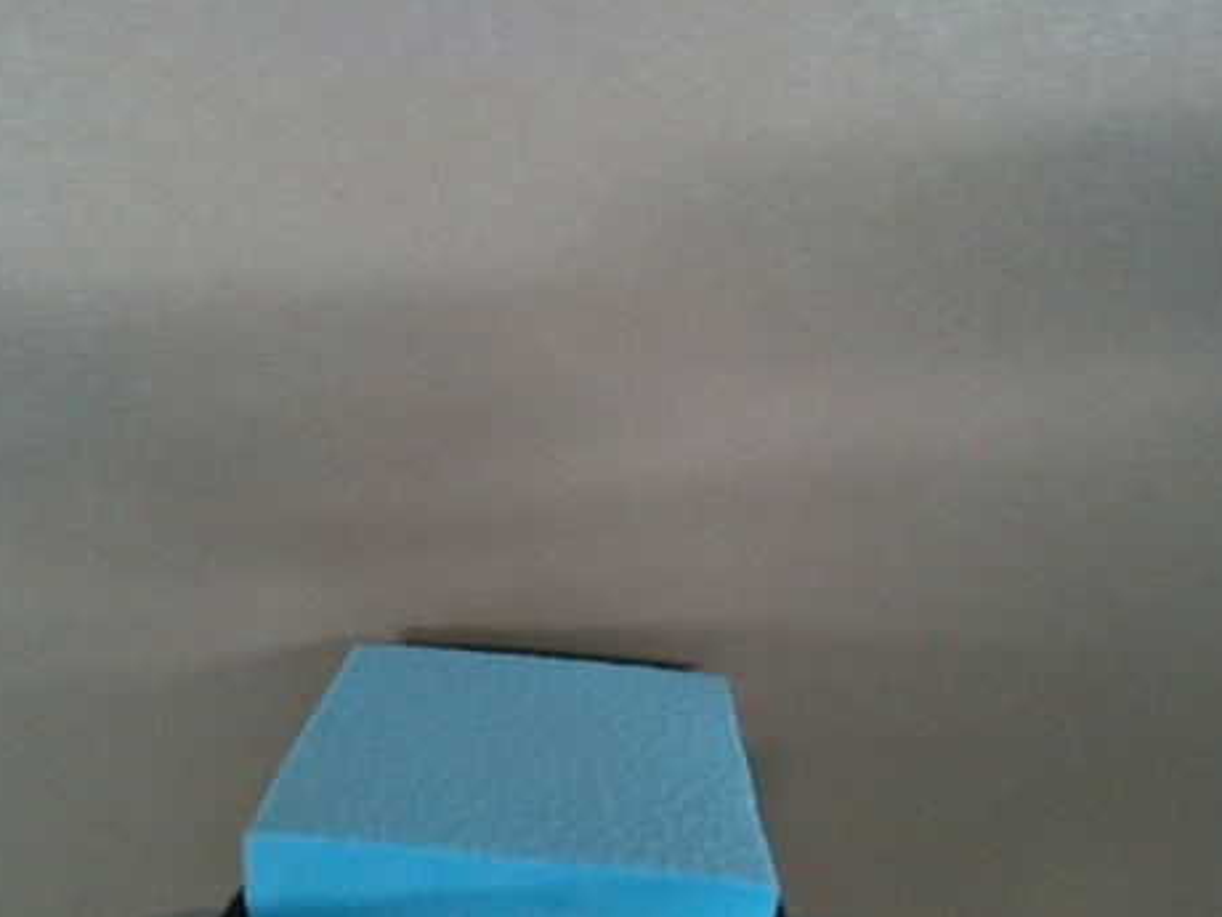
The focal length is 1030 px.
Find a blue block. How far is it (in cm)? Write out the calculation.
Position in the image: (514, 881)
Opposite edges: (248, 893), (777, 893)
Apparent span = 777 - 248 = 529 px
Real span ≈ 5.8 cm
Depth = focal length * real span / apparent span = 1030 * 5.8 / 529 = 11.3 cm
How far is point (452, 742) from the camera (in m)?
0.133
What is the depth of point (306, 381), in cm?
14.8
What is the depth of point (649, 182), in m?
0.139
